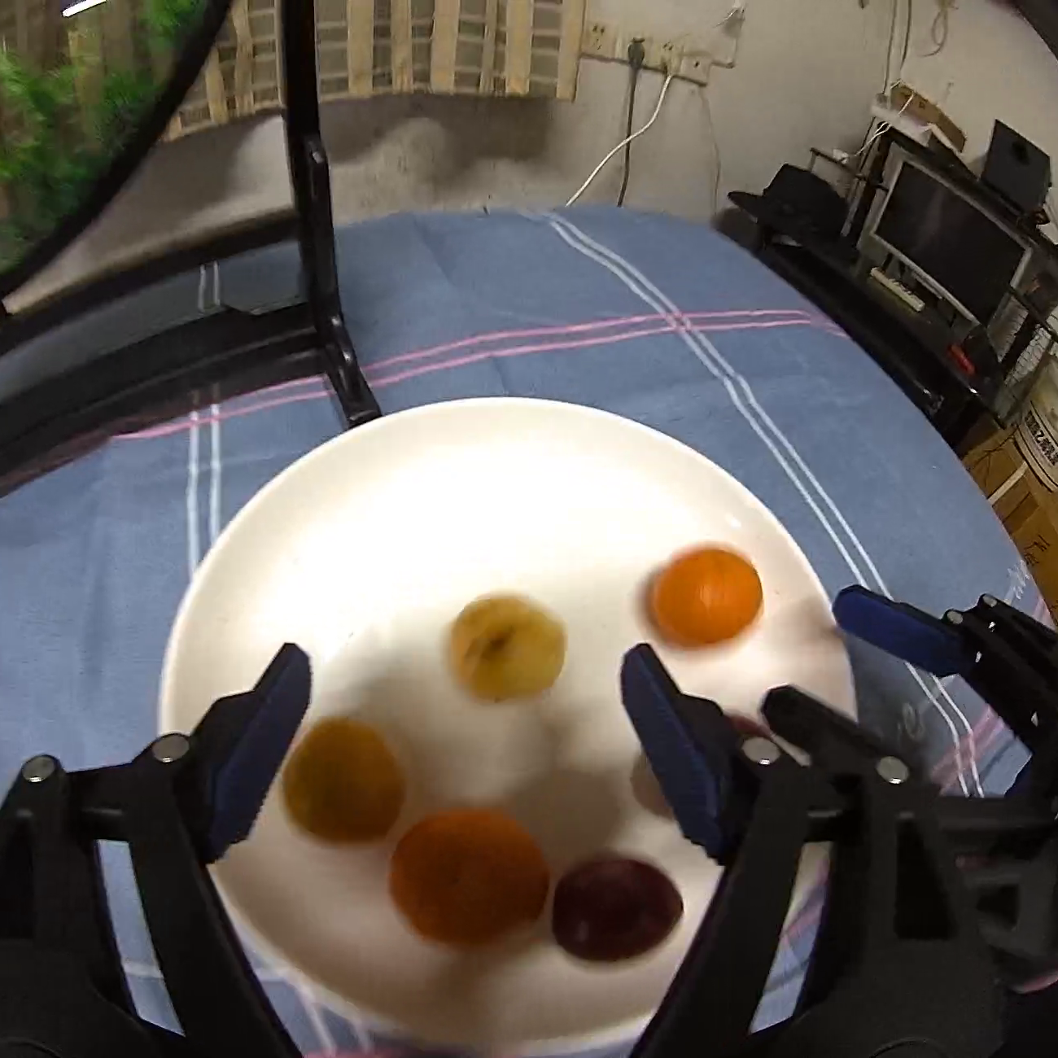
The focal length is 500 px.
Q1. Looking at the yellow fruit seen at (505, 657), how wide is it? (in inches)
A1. ~1.5 in.

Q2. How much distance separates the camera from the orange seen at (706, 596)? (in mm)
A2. ~165 mm.

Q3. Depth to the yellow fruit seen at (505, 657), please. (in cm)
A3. ~15.1 cm.

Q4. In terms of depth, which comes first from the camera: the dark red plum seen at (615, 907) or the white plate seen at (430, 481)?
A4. The dark red plum.

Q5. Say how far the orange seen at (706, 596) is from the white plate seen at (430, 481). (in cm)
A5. ~12.2 cm.

